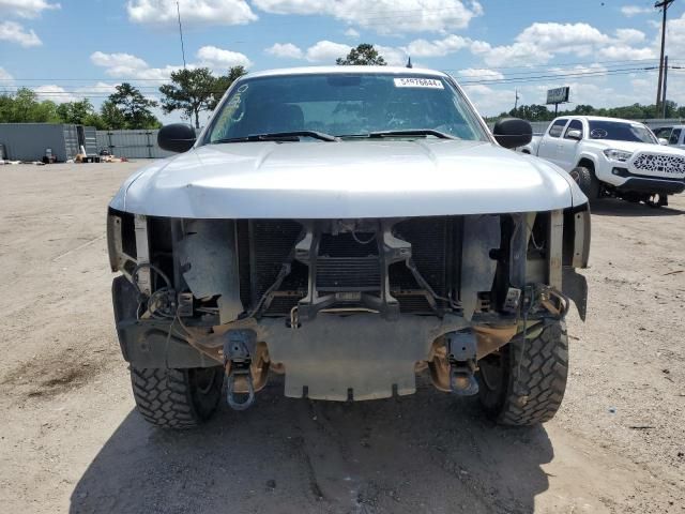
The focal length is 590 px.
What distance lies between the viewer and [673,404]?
3328 mm

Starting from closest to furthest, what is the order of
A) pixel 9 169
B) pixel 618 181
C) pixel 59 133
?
pixel 618 181
pixel 9 169
pixel 59 133

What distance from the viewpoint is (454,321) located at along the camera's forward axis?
2.26 meters

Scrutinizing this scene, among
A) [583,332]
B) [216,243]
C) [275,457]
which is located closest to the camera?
[216,243]

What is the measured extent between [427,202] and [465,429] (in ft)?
5.13

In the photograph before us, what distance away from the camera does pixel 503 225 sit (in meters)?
2.41

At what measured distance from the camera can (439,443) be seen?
2.94m

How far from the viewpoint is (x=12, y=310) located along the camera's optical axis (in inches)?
206

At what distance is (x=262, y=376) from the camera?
8.16 feet

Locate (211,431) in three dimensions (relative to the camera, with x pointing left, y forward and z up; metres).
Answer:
(0.69, 3.09, -0.92)

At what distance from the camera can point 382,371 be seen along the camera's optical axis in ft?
7.39

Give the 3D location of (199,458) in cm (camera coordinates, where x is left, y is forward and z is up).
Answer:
(69, 283, -97)

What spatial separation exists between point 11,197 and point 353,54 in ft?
89.9

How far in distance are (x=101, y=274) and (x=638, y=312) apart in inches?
211

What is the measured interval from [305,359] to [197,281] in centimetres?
53

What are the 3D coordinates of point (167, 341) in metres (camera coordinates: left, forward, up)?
(0.70, 2.33, -0.33)

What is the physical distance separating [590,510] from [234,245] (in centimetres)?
182

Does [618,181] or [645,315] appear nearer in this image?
[645,315]

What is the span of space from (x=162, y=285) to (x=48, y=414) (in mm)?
1498

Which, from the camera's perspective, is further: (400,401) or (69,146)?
(69,146)

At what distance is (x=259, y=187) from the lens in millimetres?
2051

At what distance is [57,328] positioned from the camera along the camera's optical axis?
4.71 m

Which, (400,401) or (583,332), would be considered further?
(583,332)
